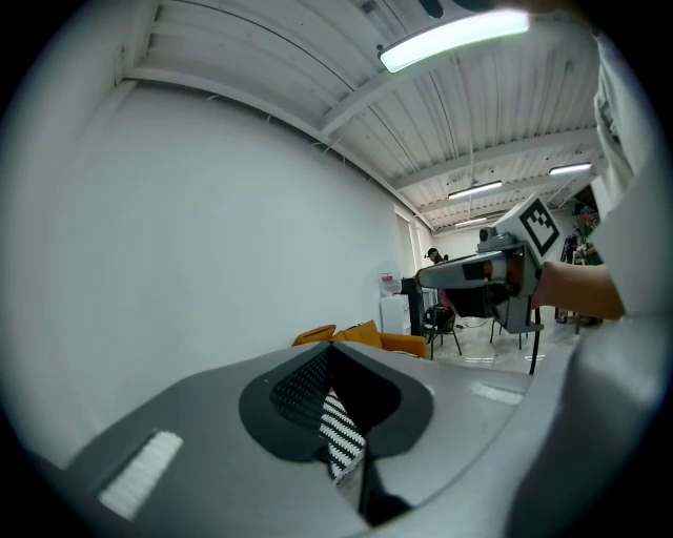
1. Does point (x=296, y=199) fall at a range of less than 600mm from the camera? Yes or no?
no
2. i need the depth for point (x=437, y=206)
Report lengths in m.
3.962m
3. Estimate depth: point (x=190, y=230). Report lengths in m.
0.737m
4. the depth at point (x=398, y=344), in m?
1.418m
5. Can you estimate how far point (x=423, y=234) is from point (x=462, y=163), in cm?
322.9cm
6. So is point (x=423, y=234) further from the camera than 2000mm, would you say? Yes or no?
yes
